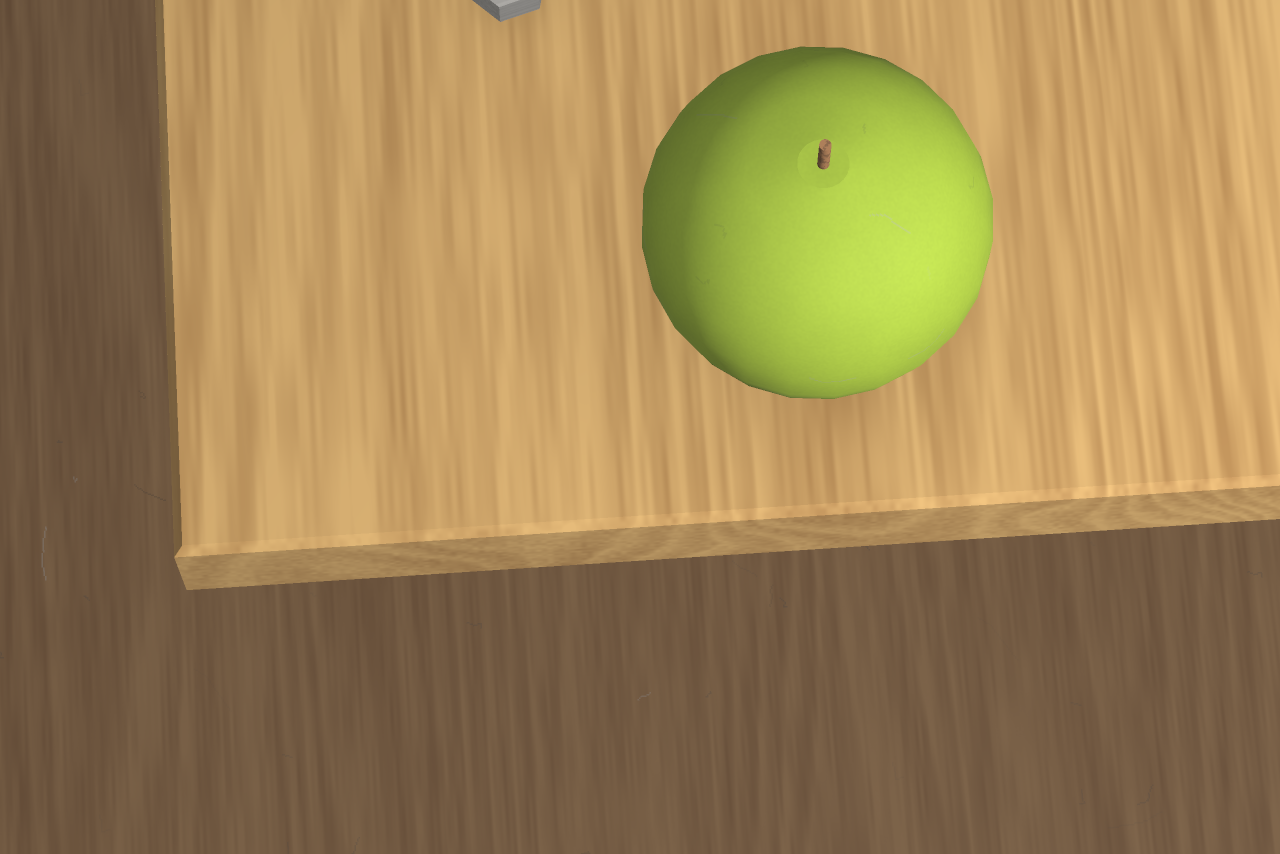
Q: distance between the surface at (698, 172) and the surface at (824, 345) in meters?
About 0.044 m

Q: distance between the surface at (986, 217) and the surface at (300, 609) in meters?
About 0.874 m

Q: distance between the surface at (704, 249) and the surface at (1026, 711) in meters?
About 0.866 m

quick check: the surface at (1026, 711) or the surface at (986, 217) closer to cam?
The surface at (986, 217)

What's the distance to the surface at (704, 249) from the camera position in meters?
About 0.854 m

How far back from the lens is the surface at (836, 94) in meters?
About 0.856 m

